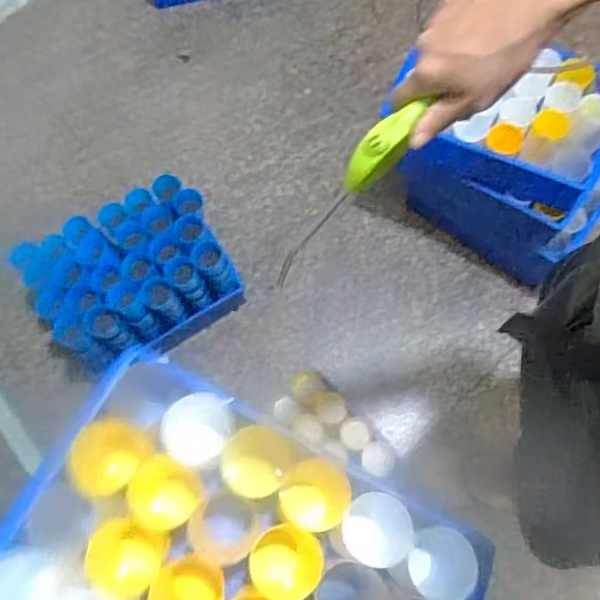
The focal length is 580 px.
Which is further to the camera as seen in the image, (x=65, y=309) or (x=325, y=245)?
(x=325, y=245)

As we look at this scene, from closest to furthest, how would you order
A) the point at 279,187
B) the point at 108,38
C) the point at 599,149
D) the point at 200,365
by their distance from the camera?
the point at 599,149 → the point at 200,365 → the point at 279,187 → the point at 108,38

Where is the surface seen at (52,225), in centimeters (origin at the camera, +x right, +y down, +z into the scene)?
(-65.3, -19.8, 153.6)

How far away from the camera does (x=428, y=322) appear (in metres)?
1.362

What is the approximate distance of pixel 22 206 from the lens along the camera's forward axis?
4.970 feet

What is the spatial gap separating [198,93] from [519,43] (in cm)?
135.1

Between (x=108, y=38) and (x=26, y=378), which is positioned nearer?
(x=26, y=378)

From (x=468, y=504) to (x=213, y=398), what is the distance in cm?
80.8

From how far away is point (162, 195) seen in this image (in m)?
1.215

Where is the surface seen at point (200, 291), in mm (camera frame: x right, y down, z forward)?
(-211, -19, 1232)

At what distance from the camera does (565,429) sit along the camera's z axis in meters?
0.681

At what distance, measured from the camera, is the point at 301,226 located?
4.783ft

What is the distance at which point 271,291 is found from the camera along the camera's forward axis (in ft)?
4.597

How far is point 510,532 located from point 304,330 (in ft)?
1.972

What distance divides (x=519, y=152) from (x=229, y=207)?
28.68 inches

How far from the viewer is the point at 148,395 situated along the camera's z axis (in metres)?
0.593

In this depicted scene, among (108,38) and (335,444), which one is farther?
(108,38)

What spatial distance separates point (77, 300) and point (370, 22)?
1128 millimetres

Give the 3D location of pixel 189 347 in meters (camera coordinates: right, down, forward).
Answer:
(-0.254, 0.108, 1.342)

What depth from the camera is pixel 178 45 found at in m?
1.630

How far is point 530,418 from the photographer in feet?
2.288

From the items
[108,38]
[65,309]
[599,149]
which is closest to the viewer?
[599,149]

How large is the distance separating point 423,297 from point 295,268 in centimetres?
31.4
